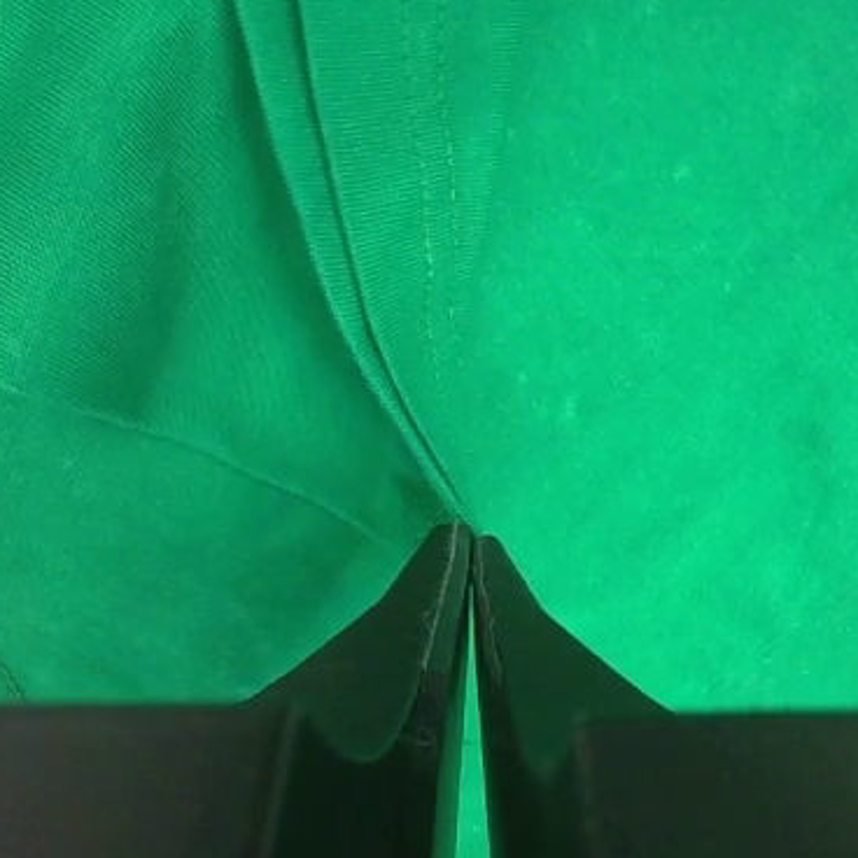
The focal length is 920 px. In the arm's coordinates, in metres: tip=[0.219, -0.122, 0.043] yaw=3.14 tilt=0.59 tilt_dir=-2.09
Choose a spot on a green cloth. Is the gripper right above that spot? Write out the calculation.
Green cloth: pixel (733, 238)
Where the gripper would land: (429, 496)
Error right in the image: about 0.063 m
Error up in the image: about 0.042 m
Image right, in the arm's axes = (cos(yaw), sin(yaw)) = (cos(3.14), sin(3.14)) = (-1.000, 0.002)
Image up, in the arm's axes = (-sin(yaw), cos(yaw)) = (-0.002, -1.000)
Move = error right * image right + error up * image up = 0.063 * (-1.000, 0.002) + 0.042 * (-0.002, -1.000) = (-0.063, -0.042) m
Target = tip + move = (0.219, -0.122) + (-0.063, -0.042) = (0.156, -0.164) m
Distance to move = sqrt((-0.063)^2 + (-0.042)^2) = 0.076 m
Lined up (within 0.02 m)? 0.076 >= 0.02, so no
